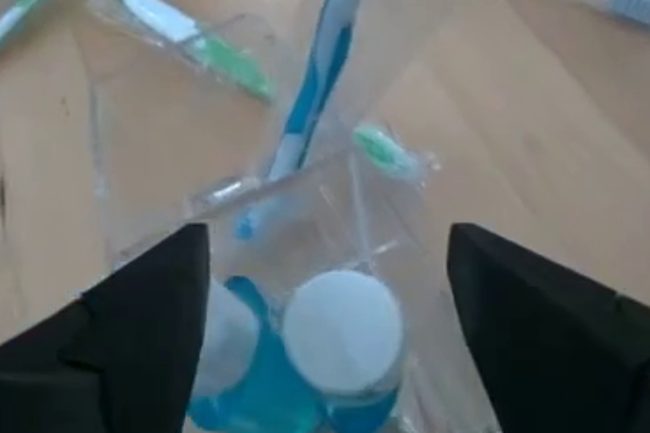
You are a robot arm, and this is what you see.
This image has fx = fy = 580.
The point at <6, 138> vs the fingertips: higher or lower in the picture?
higher
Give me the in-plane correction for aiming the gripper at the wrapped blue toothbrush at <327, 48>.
left 0.001 metres and up 0.034 metres
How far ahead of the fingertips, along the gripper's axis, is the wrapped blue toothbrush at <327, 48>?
0.022 metres
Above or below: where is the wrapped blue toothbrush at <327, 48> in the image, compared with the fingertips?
above
